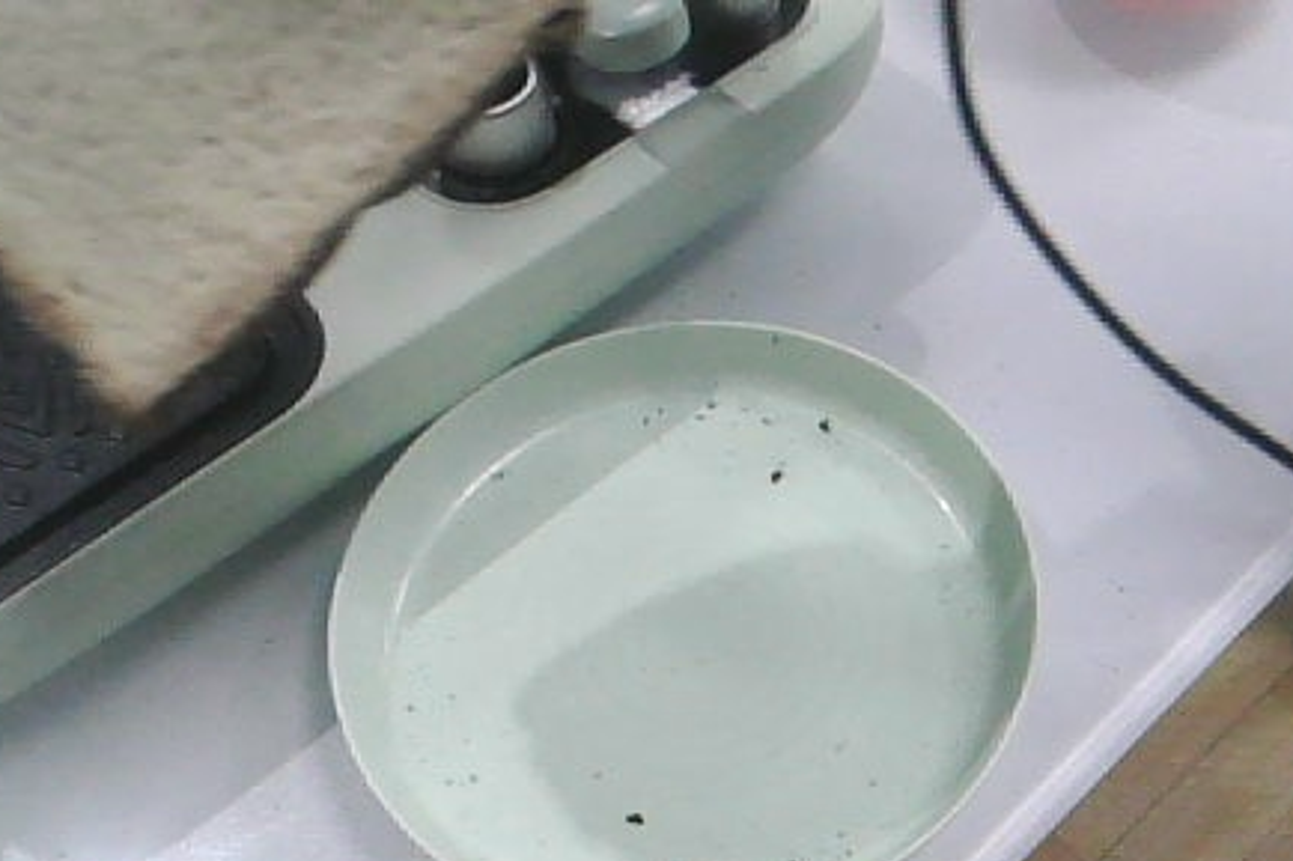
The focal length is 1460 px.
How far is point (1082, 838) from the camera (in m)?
1.202
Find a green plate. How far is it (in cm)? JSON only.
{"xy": [686, 603], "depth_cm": 40.3}
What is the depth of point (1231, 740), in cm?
124.3
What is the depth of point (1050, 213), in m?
0.480
